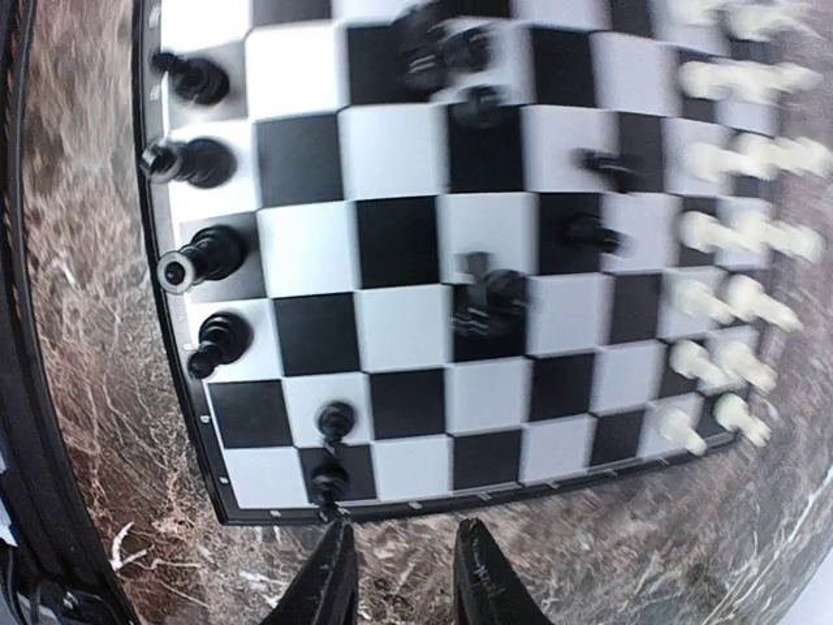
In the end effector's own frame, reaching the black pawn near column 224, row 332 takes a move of 0.063 m left, 0.018 m up and 0.068 m forward.
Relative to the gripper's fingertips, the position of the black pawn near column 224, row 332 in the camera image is higher.
